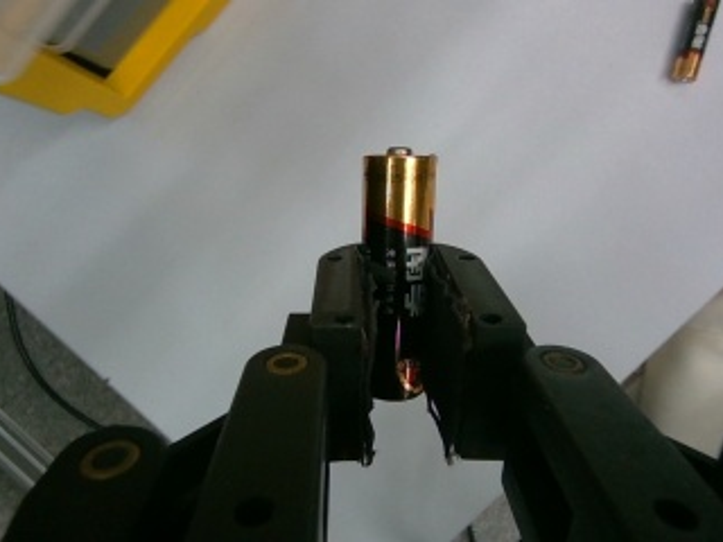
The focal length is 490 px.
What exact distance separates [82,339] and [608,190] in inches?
14.28

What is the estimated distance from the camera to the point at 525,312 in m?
0.333

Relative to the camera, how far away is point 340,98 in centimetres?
30.8

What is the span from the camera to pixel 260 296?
1.063 ft

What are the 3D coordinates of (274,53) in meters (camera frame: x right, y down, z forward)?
(-0.054, -0.136, 0.303)

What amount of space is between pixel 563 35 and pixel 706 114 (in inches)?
4.21

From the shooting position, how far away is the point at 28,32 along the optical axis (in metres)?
0.194

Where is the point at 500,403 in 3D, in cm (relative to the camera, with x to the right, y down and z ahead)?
(2.1, 2.0, 7.3)

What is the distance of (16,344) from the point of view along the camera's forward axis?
3.096ft

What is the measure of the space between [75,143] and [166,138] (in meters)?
0.058

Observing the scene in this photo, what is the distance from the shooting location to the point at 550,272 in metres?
0.329

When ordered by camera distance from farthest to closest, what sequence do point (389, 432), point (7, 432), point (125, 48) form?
point (7, 432) → point (389, 432) → point (125, 48)

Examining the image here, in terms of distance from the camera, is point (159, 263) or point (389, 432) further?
point (389, 432)

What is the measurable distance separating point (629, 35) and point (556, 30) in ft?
0.152

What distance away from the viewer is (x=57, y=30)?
210mm

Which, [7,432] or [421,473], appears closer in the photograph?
[421,473]

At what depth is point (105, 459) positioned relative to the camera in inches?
2.11

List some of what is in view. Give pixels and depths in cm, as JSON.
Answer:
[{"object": "battery", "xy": [396, 222], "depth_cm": 8.5}]
